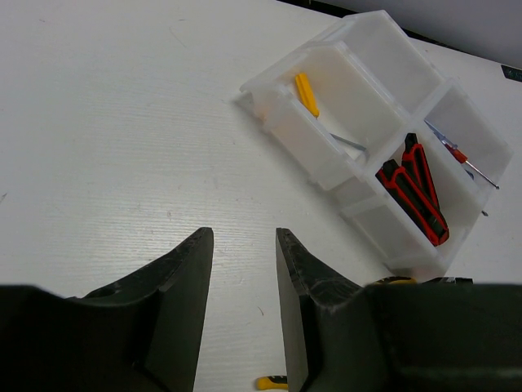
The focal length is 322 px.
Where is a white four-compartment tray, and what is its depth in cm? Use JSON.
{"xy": [379, 53], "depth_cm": 48.1}
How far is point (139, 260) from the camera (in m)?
0.32
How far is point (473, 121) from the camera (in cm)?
45.2
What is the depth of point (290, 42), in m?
0.48
